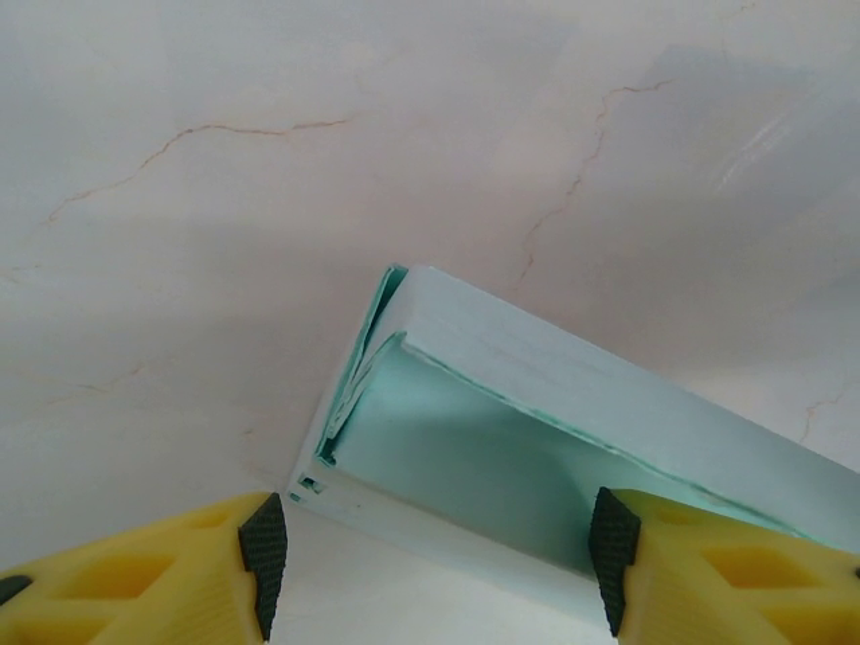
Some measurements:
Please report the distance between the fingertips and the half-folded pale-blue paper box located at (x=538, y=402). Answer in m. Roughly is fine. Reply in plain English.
0.03 metres from the fingertips.
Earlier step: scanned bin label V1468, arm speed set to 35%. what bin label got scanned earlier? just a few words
Bin label V1468
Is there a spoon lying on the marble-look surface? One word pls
No
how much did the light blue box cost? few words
Can't tell from the photo.
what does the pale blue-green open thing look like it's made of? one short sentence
It looks like it's made of thin cardboard or stiff paper.
